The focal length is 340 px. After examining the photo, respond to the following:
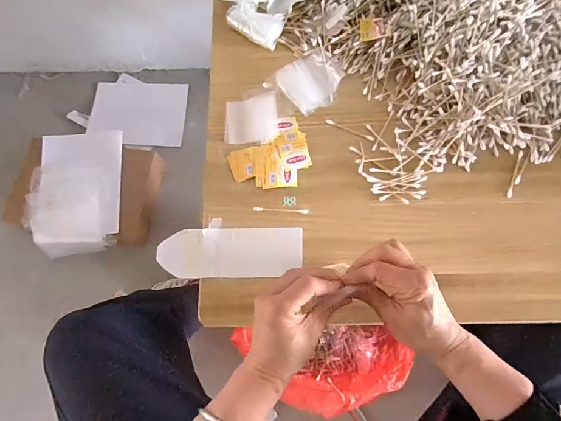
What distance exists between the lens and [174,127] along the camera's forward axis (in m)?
1.241

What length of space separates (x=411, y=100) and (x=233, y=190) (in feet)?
0.967

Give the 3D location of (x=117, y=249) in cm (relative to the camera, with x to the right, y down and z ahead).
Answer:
(-49.7, 12.0, 105.1)

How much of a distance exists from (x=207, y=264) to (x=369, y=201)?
23.7 centimetres

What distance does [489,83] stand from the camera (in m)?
0.486

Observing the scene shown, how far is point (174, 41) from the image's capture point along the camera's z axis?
1244 mm

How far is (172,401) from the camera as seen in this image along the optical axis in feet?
1.824

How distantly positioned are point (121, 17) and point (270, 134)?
1.037 m

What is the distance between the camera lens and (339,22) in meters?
0.528

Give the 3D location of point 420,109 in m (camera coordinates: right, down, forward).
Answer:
(0.206, -0.147, 0.503)

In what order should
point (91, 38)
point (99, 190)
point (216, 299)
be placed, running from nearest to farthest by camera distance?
point (216, 299), point (99, 190), point (91, 38)

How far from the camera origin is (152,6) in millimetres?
1169

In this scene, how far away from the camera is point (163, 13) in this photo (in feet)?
3.889

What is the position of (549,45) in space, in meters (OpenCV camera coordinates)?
(0.392, -0.240, 0.501)

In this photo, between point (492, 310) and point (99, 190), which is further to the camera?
point (99, 190)

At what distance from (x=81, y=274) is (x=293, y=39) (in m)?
0.905

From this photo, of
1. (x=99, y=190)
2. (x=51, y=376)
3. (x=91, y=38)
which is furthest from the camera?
(x=91, y=38)

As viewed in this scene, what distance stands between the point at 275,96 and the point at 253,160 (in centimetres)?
10.7

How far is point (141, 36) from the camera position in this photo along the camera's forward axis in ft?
4.010

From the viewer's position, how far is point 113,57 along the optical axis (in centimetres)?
128.2

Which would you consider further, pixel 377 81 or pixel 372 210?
pixel 377 81

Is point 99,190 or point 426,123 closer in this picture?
point 426,123

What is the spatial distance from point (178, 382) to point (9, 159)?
6.051 feet
